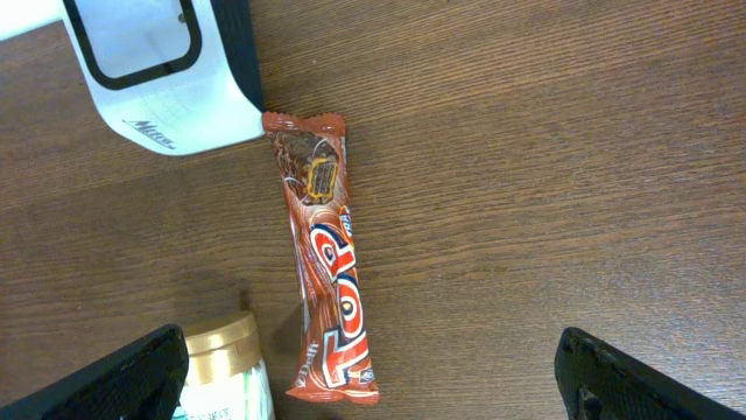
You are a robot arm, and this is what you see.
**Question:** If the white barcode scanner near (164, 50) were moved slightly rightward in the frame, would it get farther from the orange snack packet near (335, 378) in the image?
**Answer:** no

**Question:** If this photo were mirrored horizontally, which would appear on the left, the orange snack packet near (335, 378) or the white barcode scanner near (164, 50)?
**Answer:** the orange snack packet

